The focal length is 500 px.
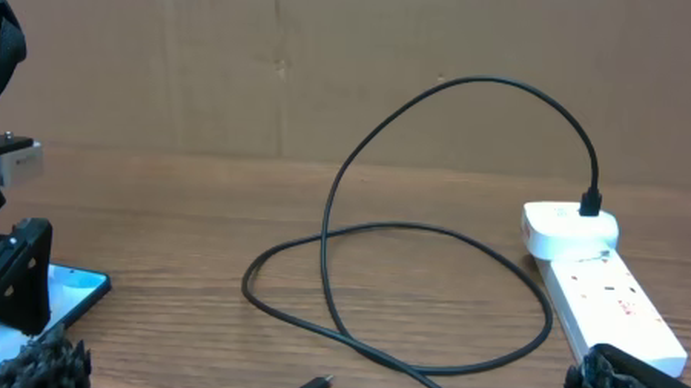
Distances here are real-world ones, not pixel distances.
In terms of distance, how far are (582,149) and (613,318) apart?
0.298 meters

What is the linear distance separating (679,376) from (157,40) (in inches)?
24.13

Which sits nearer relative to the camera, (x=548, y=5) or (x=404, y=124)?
(x=548, y=5)

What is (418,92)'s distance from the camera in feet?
1.924

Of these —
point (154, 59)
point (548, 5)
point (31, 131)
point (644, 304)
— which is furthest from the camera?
point (31, 131)

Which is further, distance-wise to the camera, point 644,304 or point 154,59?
point 154,59

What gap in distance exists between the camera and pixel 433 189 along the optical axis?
57.0cm

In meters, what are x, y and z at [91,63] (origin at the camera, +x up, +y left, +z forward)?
(0.168, 0.327, 0.631)

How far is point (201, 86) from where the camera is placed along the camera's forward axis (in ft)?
2.042

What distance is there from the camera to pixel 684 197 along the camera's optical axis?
1.830 ft

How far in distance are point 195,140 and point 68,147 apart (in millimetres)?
183

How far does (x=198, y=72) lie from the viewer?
61.5 cm

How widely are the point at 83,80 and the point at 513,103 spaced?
54.3 cm

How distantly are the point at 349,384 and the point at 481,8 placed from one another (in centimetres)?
41.7

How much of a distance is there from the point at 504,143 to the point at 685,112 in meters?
0.196

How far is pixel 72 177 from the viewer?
59.3cm

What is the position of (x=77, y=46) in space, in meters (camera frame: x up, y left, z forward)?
(0.188, 0.341, 0.624)

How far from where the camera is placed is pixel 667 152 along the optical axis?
57.1cm

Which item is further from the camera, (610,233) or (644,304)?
(610,233)

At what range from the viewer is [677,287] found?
1.342 feet

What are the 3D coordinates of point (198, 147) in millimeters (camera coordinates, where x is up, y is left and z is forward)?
(61, 194, 658)

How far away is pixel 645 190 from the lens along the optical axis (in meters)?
0.569

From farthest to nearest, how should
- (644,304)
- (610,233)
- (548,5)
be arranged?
1. (548,5)
2. (610,233)
3. (644,304)
